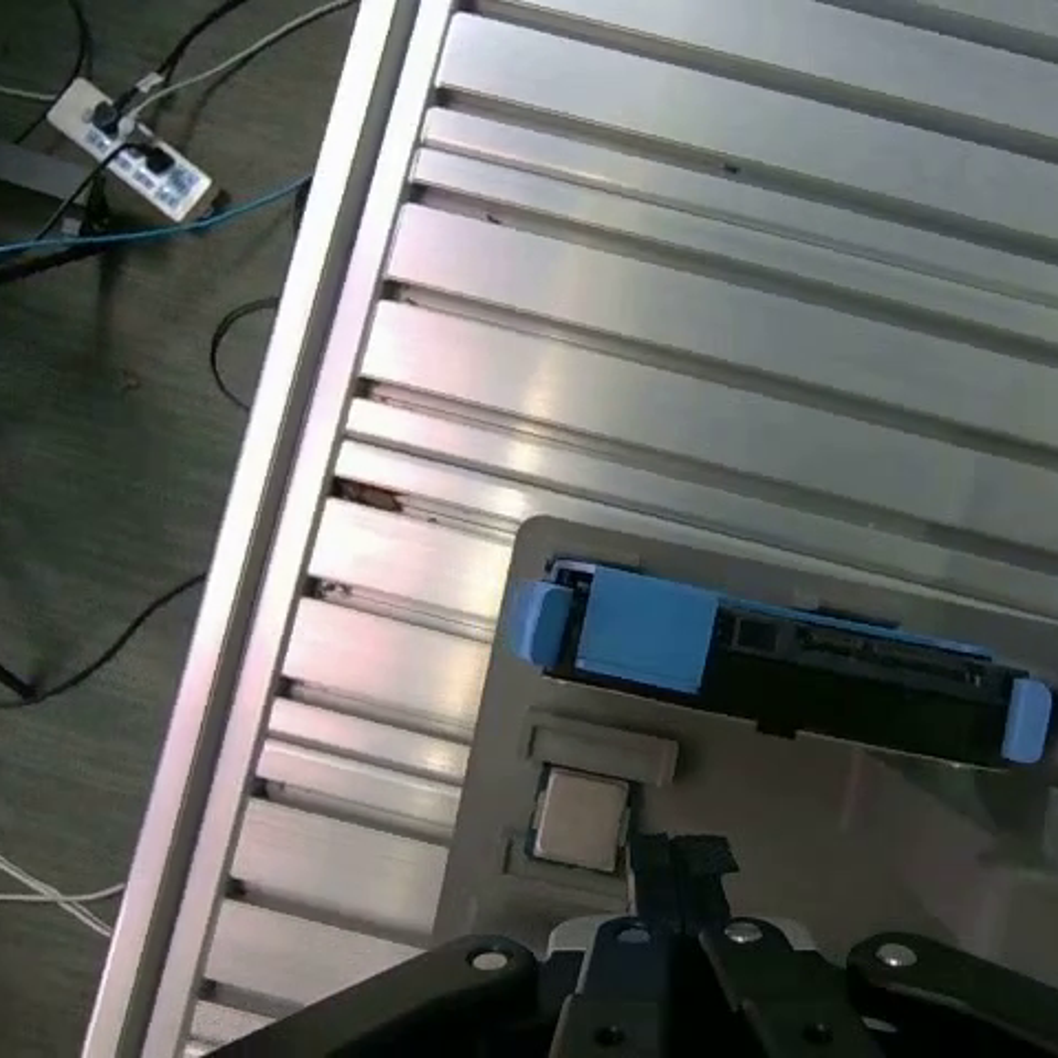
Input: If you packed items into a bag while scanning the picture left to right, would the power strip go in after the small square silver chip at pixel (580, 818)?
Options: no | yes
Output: no
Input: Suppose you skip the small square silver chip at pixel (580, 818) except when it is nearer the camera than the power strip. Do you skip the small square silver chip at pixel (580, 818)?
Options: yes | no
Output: no
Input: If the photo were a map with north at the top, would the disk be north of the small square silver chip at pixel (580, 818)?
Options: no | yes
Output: yes
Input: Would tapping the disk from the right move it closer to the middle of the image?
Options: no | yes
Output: yes
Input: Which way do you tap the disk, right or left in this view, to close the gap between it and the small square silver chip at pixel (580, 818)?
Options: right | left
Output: left
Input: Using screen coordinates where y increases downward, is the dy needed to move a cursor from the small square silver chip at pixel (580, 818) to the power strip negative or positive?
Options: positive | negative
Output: negative
